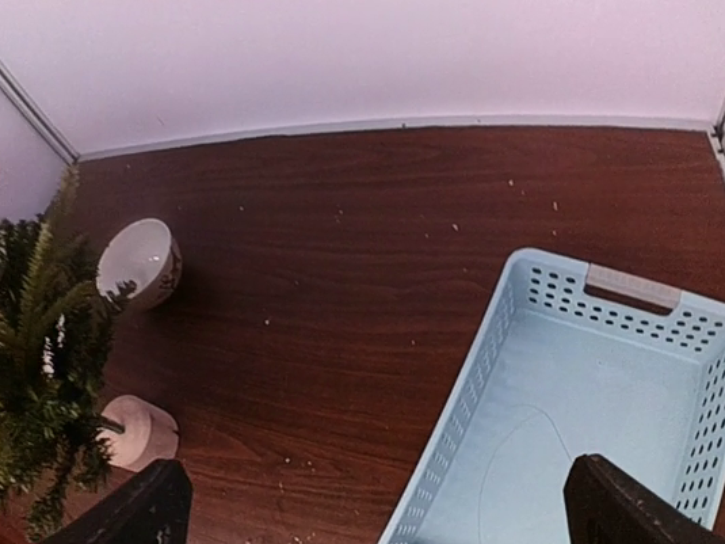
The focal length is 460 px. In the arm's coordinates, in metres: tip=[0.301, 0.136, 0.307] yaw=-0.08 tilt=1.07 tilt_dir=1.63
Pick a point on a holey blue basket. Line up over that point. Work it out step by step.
Holey blue basket: at (573, 372)
Spot straight below the gripper: (467, 523)
Gap right in the image ≈ 0.105 m
Gap up in the image ≈ 0.119 m
Image right, in the arm's axes = (cos(yaw), sin(yaw)) = (cos(-0.08), sin(-0.08)) = (0.997, -0.080)
Image up, in the arm's axes = (-sin(yaw), cos(yaw)) = (0.080, 0.997)
Move = gap right * image right + gap up * image up = 0.105 * (0.997, -0.080) + 0.119 * (0.080, 0.997) = (0.114, 0.110) m
New position = tip + move = (0.301, 0.136) + (0.114, 0.110) = (0.415, 0.246) m
Distance to move = sqrt(0.114^2 + 0.110^2) = 0.158 m
Lined up already (within 0.02 m)? 0.158 >= 0.02, so no
